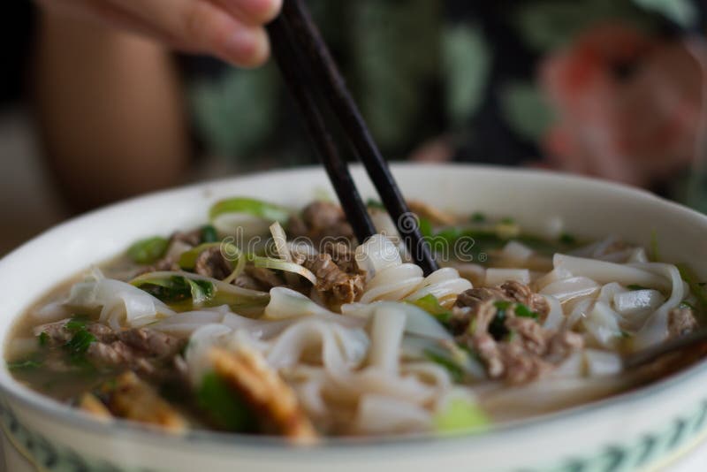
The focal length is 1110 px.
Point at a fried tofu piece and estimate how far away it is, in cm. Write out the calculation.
Position in the image: (264, 392)
Edge pixels: (216, 348), (314, 441)
Size in the image = sqrt((314 - 216)**2 + (441 - 348)**2) = 135 px
Actual size ~ 3.0 cm
Depth = focal length * actual size / size in the image = 1110 * 3.0 / 135 = 24.7 cm
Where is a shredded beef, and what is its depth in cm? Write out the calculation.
Position in the image: (121, 347)
Edge pixels: (34, 331), (176, 354)
Size in the image = sqrt((176 - 34)**2 + (354 - 331)**2) = 144 px
Actual size ~ 3.8 cm
Depth = focal length * actual size / size in the image = 1110 * 3.8 / 144 = 29.3 cm
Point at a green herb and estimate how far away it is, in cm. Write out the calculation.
Position in the image: (249, 209)
Edge pixels: (211, 207), (289, 212)
Size in the image = sqrt((289 - 211)**2 + (212 - 207)**2) = 78 px
Actual size ~ 2.7 cm
Depth = focal length * actual size / size in the image = 1110 * 2.7 / 78 = 38.4 cm
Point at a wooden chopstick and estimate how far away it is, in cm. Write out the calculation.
Position in the image: (319, 130)
Edge pixels: (271, 22), (367, 238)
Size in the image = sqrt((367 - 271)**2 + (238 - 22)**2) = 236 px
Actual size ~ 7.4 cm
Depth = focal length * actual size / size in the image = 1110 * 7.4 / 236 = 34.8 cm
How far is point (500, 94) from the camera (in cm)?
55.5
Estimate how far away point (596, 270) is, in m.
0.33
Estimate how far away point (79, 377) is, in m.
0.29
